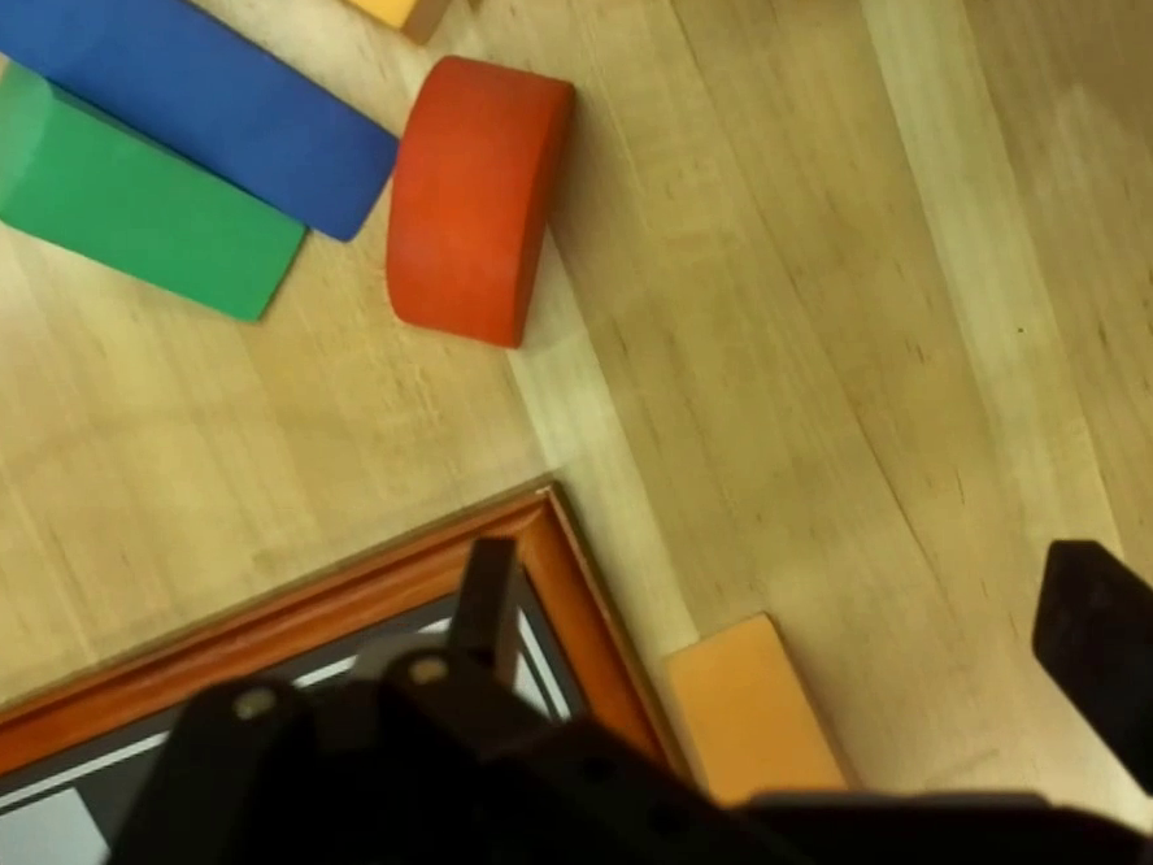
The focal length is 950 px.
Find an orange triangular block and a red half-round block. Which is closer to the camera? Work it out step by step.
Orange triangular block: pixel (756, 713), depth ≈ 30.6 cm
Red half-round block: pixel (475, 203), depth ≈ 25.1 cm
Compare the depths: 25.1 < 30.6
Answer: red half-round block
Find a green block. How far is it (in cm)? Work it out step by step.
Pixel: (143, 213)
Opposite edges: (95, 260), (159, 146)
Span in the image = √((159 - 95)² + (260 - 146)²) = 131 px
True span ≈ 3.7 cm
Depth = focal length × true span / span in the image = 950 × 3.7 / 131 = 26.8 cm
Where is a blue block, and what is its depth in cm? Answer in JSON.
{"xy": [227, 111], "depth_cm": 26.5}
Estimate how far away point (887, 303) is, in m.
0.29
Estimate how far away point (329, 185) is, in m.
0.28
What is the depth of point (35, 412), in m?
0.32
